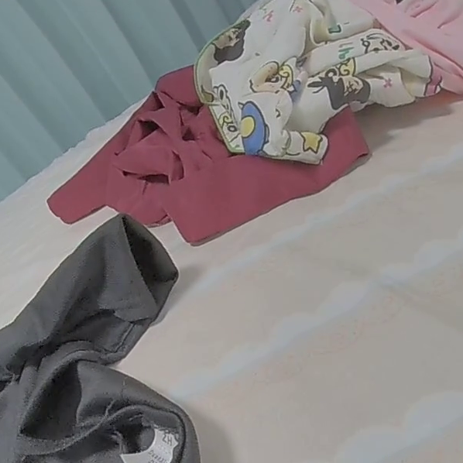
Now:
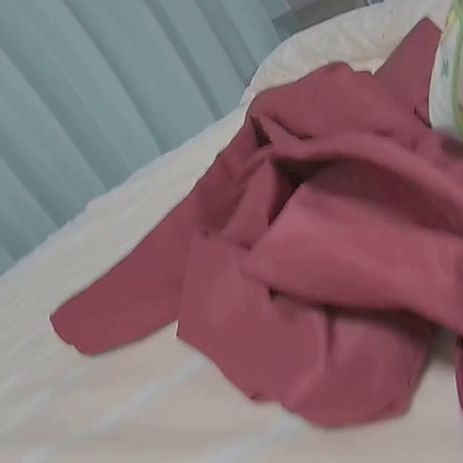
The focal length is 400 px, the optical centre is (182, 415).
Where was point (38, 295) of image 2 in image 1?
[43, 200]
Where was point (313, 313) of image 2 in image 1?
[141, 180]
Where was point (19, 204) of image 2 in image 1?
[29, 131]
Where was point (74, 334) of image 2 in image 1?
[60, 210]
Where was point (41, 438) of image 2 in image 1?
[40, 262]
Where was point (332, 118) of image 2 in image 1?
[186, 92]
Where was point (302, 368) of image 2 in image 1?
[136, 201]
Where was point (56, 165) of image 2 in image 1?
[62, 97]
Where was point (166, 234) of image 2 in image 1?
[104, 155]
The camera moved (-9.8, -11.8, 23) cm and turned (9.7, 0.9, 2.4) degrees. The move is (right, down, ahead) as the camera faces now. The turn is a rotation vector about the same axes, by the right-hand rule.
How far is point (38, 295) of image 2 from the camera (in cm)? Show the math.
Match in image 1: (43, 200)
Lens distortion: too large to triangulate
Depth ~ 54.0 cm
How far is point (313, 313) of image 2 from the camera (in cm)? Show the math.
Match in image 1: (141, 180)
Lens distortion: too large to triangulate
Depth ~ 13.3 cm
